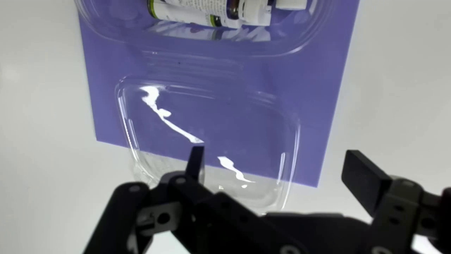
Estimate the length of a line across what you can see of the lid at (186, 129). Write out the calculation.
Real size ≈ 20.1 cm
Opposite edges: (119, 114), (297, 156)
Apparent size = √((297 − 119)² + (156 − 114)²) = 183 px
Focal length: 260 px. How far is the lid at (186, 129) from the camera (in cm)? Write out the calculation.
Depth = focal length × real size / apparent size = 260 × 20.1 / 183 = 28.6 cm
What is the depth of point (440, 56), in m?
0.18
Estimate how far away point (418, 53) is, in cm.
18.7
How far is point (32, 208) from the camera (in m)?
0.44
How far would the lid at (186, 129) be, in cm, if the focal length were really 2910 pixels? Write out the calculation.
Depth = focal length × real size / apparent size = 2910 × 20.1 / 183 = 319.6 cm
